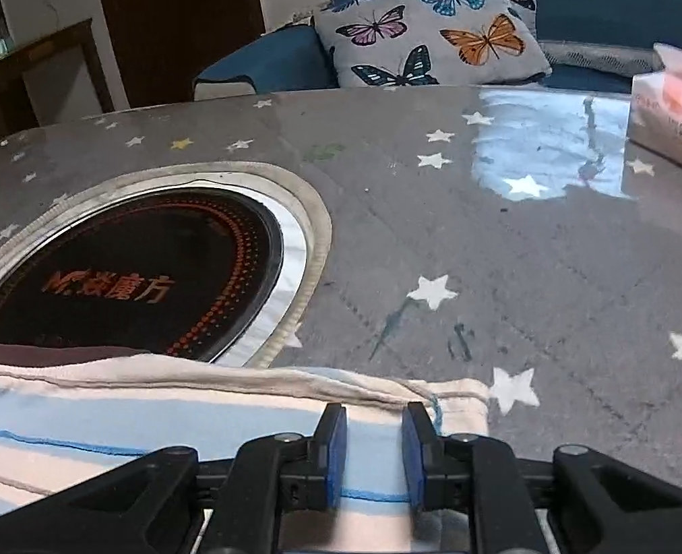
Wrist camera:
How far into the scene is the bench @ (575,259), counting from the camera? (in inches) about 9.5 in
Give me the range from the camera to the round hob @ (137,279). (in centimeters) about 29.3 cm
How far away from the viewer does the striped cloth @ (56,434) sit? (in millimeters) about 171 mm
